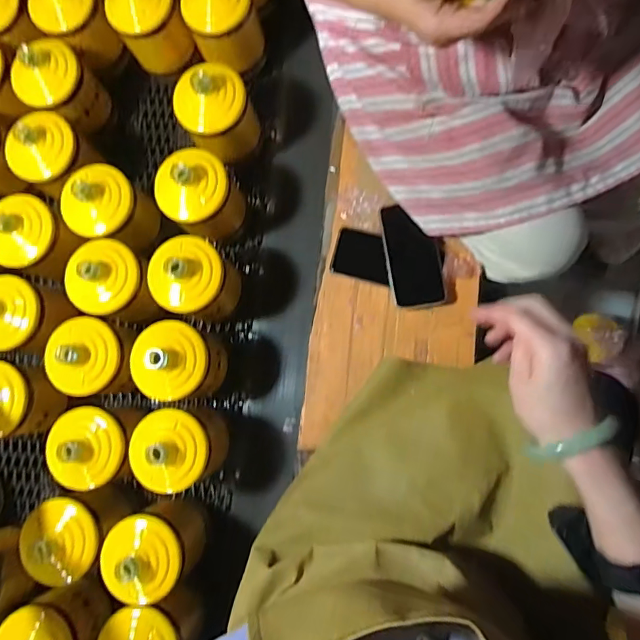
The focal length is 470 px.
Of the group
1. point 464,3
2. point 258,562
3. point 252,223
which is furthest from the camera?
point 252,223

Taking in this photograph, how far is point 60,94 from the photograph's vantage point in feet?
2.251

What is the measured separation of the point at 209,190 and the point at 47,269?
0.826ft

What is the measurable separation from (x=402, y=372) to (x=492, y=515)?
0.703 feet

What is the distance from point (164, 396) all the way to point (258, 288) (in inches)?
9.09

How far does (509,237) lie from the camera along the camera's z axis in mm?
655

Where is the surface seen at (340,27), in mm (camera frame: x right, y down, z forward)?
(26, -370, 599)

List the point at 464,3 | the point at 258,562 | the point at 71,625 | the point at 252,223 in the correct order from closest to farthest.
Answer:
the point at 464,3
the point at 258,562
the point at 71,625
the point at 252,223

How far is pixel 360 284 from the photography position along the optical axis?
72.0 cm

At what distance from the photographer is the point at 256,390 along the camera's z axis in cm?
72.0

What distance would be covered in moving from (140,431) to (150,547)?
13.5cm

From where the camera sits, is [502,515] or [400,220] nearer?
[502,515]

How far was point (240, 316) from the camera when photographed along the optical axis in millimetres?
734

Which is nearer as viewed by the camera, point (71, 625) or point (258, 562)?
point (258, 562)

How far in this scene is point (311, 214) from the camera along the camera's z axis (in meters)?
0.749

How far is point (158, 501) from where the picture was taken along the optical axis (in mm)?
678

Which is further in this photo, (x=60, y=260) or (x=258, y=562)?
(x=60, y=260)

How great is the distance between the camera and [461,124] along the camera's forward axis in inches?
23.31

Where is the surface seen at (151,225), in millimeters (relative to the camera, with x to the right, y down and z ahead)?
(-280, -158, 788)

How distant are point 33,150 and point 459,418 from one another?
2.205ft

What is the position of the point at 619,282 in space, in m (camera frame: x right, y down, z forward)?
(0.702, -0.087, 1.108)

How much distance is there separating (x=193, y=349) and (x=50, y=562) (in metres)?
0.300

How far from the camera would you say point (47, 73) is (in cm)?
67.2
